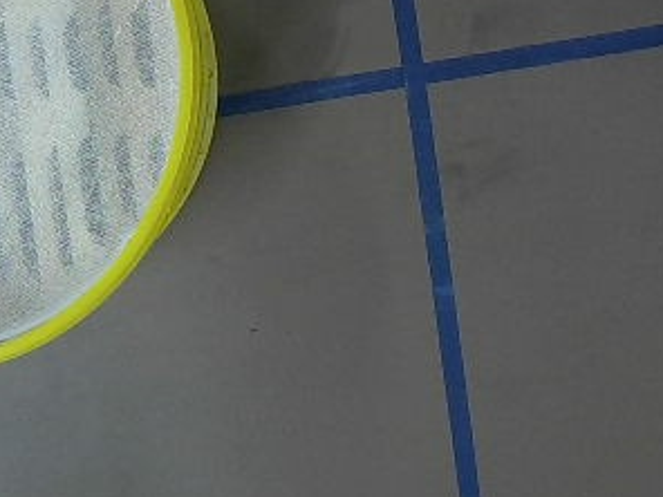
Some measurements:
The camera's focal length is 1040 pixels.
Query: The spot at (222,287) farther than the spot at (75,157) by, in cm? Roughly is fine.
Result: It's 10 cm farther away.
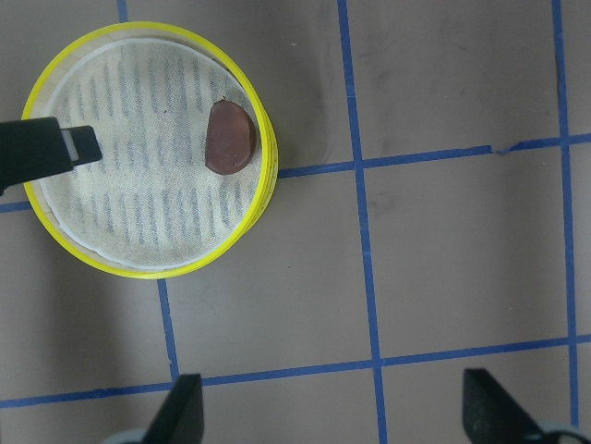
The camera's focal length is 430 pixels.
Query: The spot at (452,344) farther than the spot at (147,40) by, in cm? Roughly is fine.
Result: It's 13 cm farther away.
